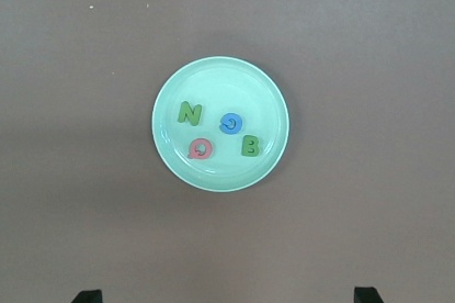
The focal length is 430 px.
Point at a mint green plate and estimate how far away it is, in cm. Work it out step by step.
Location: (218, 114)
Edges: (152, 124), (288, 124)
Span in pixels = 288 - 152 = 136 px
True span ~ 19.7 cm
Distance from the camera = focal length * true span / span in pixels = 430 * 19.7 / 136 = 62.3 cm
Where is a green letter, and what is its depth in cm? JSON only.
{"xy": [186, 112], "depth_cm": 62.9}
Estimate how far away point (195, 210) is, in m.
0.665
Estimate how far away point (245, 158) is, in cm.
64.2
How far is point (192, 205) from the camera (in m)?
0.663
